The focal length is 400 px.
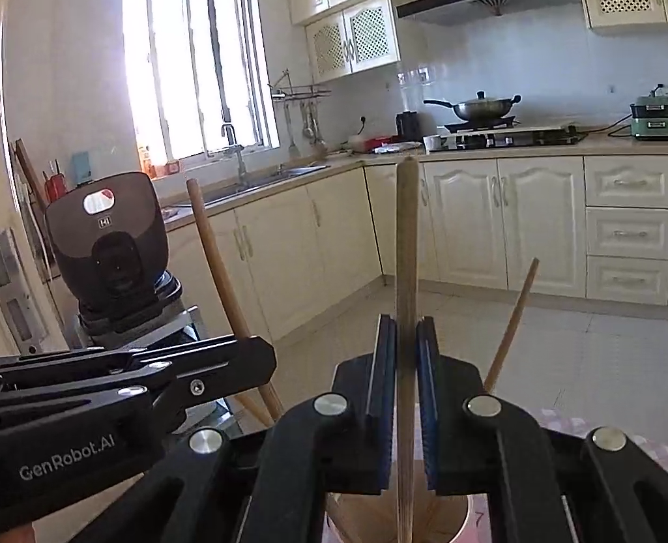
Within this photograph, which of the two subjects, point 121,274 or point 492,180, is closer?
point 121,274

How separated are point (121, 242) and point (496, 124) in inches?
71.13

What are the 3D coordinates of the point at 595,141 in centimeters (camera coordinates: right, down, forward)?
(113.0, -55.5, 141.7)

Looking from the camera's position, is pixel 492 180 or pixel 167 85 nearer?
pixel 492 180

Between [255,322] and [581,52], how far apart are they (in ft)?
6.874

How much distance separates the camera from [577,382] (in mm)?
1216

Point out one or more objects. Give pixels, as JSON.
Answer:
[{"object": "vertical chopstick", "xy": [405, 259]}]

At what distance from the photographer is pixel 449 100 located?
2189 millimetres

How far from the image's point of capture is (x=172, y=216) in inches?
61.95

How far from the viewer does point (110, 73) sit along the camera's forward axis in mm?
1635

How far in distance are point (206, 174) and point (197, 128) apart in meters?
0.288

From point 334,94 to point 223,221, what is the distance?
154.2cm

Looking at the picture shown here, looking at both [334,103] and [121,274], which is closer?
[121,274]

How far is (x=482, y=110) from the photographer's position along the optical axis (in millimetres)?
1791

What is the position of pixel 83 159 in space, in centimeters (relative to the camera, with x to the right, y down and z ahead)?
(-122.0, -47.8, 159.5)

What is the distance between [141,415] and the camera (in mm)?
84

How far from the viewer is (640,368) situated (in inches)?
44.63

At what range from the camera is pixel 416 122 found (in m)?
2.375
